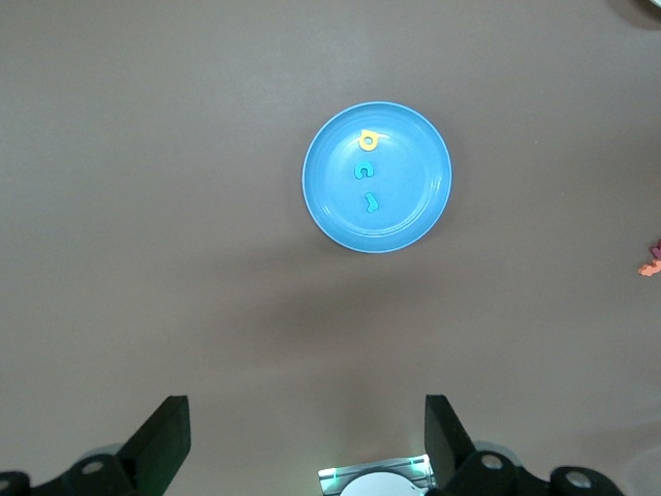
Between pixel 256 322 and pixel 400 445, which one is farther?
pixel 400 445

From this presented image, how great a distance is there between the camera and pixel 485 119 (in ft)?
1.754

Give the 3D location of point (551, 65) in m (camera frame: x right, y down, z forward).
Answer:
(0.285, -0.245, 0.520)

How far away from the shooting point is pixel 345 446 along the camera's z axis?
66.0 centimetres

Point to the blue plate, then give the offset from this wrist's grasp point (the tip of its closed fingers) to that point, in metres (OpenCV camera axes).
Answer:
[419, 197], offset (0.129, -0.138, 0.388)

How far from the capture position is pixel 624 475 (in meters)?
0.693

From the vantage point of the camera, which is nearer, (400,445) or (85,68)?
(85,68)

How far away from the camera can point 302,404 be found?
2.088ft

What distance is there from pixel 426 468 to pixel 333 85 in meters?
0.623

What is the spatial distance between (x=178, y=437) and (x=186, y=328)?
489mm

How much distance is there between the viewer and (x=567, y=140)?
54.4 centimetres

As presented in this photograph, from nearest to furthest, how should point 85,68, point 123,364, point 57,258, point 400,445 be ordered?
point 85,68 < point 57,258 < point 123,364 < point 400,445

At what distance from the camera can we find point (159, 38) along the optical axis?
0.497 meters

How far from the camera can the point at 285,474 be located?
671 mm

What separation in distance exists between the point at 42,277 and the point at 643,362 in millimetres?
930

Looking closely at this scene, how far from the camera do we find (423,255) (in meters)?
0.580

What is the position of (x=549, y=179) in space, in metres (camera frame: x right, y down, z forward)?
(0.303, -0.103, 0.557)

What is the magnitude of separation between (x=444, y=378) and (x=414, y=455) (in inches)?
5.92
